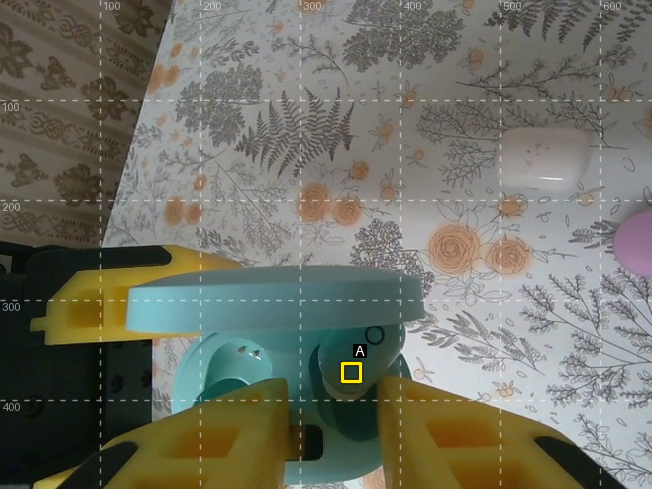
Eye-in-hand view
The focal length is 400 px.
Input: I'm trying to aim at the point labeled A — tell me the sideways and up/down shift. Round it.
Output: Roughly 0 cm right and 1 cm up.
